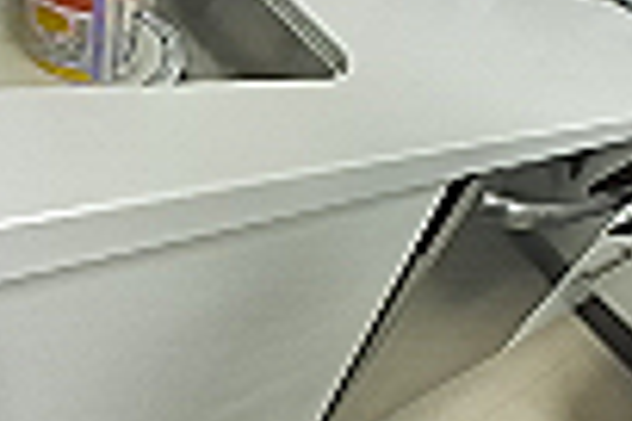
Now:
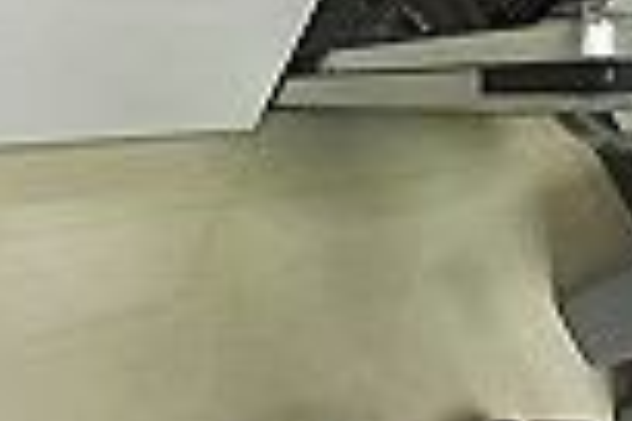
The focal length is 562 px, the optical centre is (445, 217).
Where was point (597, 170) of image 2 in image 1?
[611, 361]
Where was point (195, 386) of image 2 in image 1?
out of view
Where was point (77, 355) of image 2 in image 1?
out of view
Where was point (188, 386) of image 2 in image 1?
out of view
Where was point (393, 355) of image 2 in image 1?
out of view
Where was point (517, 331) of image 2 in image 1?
out of view
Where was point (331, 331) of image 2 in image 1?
out of view
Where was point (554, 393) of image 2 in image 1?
out of view
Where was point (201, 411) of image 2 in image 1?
out of view
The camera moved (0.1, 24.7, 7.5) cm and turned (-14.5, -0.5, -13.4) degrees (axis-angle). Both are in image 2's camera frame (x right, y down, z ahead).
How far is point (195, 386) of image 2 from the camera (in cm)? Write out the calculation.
Same point in image 1: out of view, so can't triangulate
Estimated depth ≈ 86.3 cm
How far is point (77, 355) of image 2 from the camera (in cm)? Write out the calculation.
Same point in image 1: out of view, so can't triangulate
Estimated depth ≈ 80.6 cm
